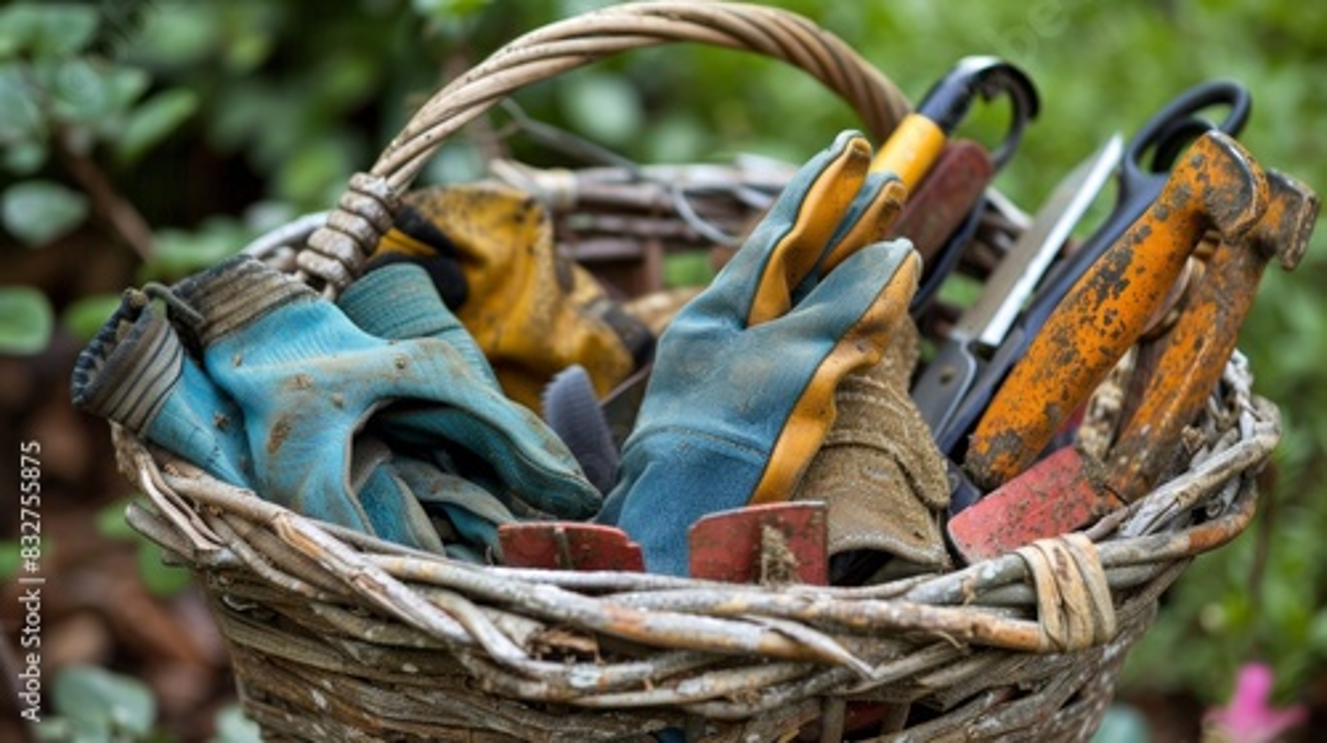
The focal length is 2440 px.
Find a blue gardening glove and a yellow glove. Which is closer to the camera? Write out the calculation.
Blue gardening glove: pixel (765, 356), depth ≈ 94.2 cm
Yellow glove: pixel (518, 287), depth ≈ 113.3 cm
Compare the depths: 94.2 < 113.3
Closer: blue gardening glove
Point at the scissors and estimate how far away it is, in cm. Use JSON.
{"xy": [1123, 213], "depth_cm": 110.3}
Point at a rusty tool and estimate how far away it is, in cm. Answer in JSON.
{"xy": [1097, 351], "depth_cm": 98.1}
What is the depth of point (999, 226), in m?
1.210
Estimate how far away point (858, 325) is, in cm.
93.8
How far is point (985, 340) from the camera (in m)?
1.091
